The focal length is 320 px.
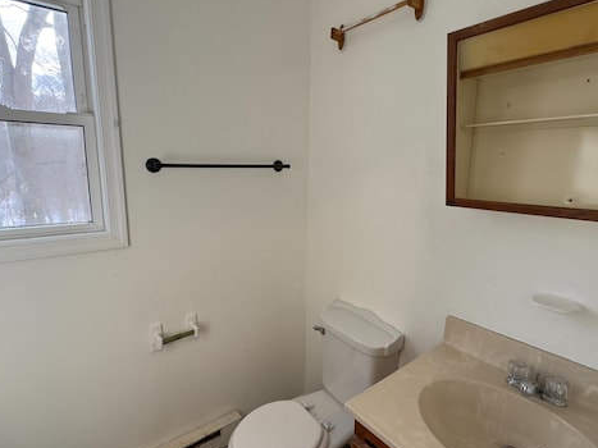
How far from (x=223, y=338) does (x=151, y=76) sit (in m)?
1.25

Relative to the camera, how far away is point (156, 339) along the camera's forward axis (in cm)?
145

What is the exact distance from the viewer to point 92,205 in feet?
4.27

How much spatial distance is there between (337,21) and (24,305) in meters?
1.76

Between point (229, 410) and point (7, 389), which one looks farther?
point (229, 410)

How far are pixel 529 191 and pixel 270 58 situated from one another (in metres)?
1.26

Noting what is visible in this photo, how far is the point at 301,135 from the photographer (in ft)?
5.74

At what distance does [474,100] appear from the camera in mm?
1018

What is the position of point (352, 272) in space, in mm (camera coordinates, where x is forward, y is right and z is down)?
(1599, 266, 237)

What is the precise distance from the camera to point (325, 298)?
179cm

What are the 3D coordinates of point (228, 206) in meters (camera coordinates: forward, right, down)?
(1.57, -0.34, -0.08)

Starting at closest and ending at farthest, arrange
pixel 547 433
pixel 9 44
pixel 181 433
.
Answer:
pixel 547 433
pixel 9 44
pixel 181 433

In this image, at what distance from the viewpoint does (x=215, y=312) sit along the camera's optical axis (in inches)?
63.4

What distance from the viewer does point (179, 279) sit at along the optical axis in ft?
4.89

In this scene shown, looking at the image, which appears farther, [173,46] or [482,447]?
[173,46]

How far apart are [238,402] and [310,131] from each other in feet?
5.05

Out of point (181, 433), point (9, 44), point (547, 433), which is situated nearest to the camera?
point (547, 433)

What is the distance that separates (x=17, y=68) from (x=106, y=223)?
23.8 inches

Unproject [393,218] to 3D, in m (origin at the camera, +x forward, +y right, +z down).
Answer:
(1.36, 0.40, -0.03)

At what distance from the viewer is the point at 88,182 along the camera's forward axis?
1.29 m

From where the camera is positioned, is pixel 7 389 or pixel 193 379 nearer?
pixel 7 389

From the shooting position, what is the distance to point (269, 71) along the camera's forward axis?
1.59 m

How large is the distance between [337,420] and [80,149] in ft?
5.07
